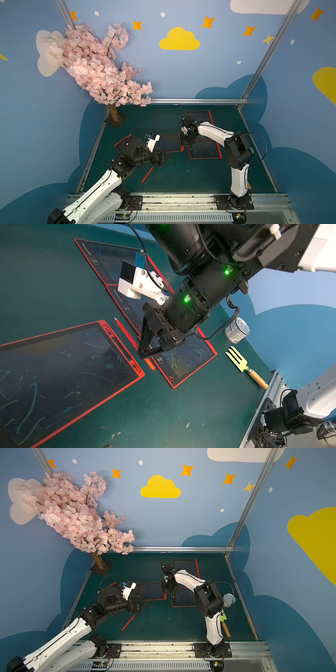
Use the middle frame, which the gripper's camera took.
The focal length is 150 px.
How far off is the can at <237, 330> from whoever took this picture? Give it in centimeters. 53.4 cm
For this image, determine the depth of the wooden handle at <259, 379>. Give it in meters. 0.527 m
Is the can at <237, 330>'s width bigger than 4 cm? yep
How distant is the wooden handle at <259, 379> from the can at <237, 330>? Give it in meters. 0.179 m
